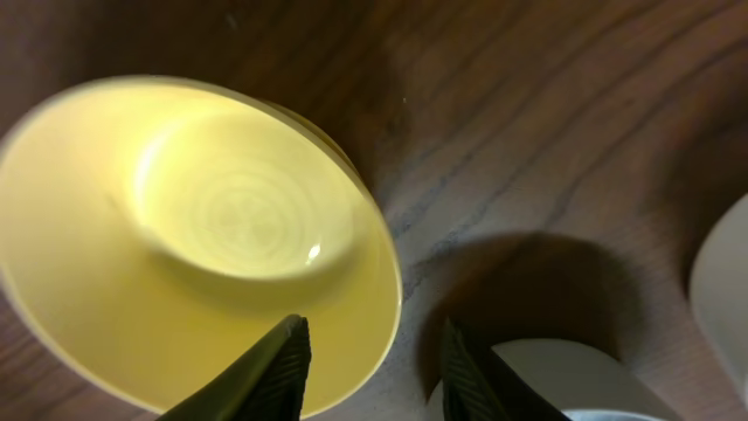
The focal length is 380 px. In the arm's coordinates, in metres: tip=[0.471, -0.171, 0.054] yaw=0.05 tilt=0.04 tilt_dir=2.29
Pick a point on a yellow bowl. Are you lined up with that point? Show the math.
Yellow bowl: at (193, 227)
Spot straight below the gripper: (373, 271)
Gap right in the picture ~ -0.073 m
Gap up in the picture ~ 0.004 m
Picture right, in the arm's axes = (cos(yaw), sin(yaw)) = (cos(0.05), sin(0.05)) = (0.999, 0.050)
Picture up, in the arm's axes = (-sin(yaw), cos(yaw)) = (-0.050, 0.999)
Move = gap right * picture right + gap up * picture up = -0.073 * (0.999, 0.050) + 0.004 * (-0.050, 0.999) = (-0.073, 0.000) m
New position = tip + move = (0.471, -0.171) + (-0.073, 0.000) = (0.398, -0.171) m
Length of the move = sqrt((-0.073)**2 + 0.000**2) = 0.073 m
Lined up (within 0.02 m)? 0.073 >= 0.02, so no
